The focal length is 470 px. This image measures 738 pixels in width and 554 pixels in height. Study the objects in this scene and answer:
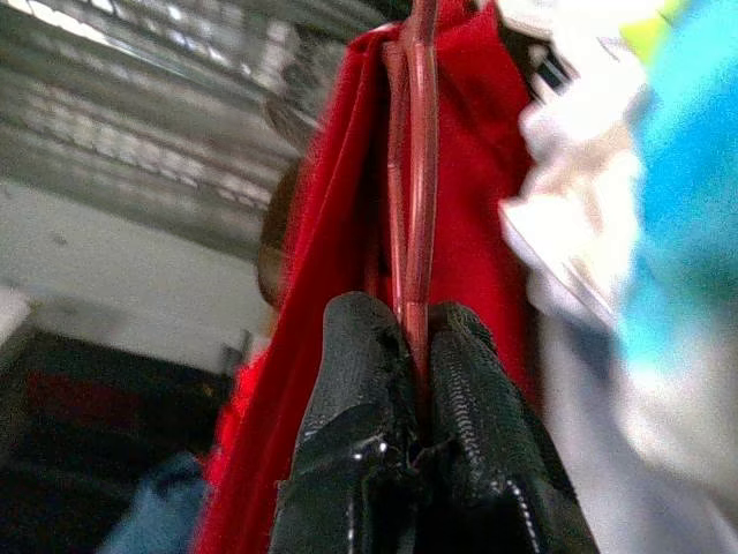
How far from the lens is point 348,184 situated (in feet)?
0.431

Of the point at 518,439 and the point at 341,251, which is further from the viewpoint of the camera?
the point at 341,251

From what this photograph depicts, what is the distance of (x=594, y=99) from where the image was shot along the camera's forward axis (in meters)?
0.162

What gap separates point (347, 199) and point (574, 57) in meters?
0.130

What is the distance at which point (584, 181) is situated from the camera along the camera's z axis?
0.510 feet

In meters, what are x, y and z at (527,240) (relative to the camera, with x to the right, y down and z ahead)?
(0.058, -0.012, 0.171)

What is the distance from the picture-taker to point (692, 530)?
0.426ft

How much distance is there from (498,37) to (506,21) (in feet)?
0.070

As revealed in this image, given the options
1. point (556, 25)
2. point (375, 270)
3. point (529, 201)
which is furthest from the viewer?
point (556, 25)

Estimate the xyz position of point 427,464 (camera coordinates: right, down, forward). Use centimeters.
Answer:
(0.7, 2.4, 6.1)

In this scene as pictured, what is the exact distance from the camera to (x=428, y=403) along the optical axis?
7.1 cm

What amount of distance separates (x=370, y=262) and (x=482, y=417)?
7.1cm

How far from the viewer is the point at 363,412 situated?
0.202 feet

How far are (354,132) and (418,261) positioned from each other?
66 millimetres

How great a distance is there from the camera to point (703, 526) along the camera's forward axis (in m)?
0.128

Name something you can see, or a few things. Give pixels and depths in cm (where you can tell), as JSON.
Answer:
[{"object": "red hanger", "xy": [414, 173]}, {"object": "red shirt", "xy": [336, 230], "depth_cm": 13.0}]

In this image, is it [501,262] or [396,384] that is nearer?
[396,384]

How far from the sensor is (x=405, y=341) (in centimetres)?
7.5
